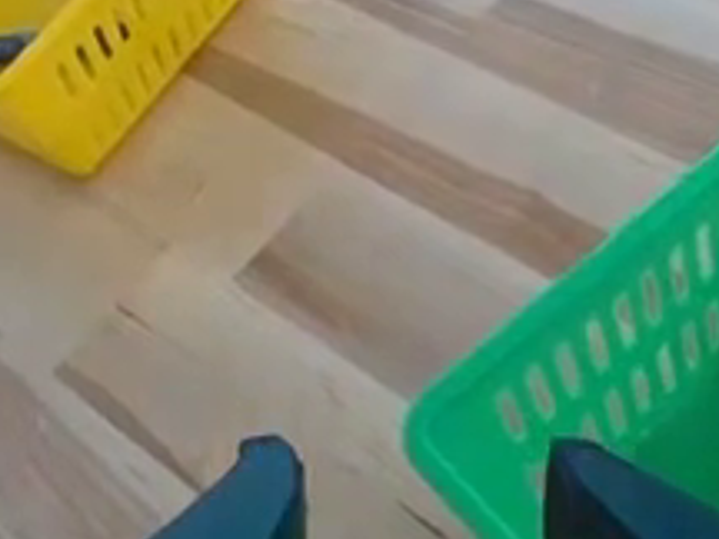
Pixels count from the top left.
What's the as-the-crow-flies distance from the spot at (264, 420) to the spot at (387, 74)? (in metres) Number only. 0.106
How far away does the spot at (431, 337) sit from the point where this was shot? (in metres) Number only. 0.256
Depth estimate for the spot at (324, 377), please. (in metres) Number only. 0.257
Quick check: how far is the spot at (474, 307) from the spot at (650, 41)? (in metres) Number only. 0.090
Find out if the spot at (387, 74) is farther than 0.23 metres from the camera yes
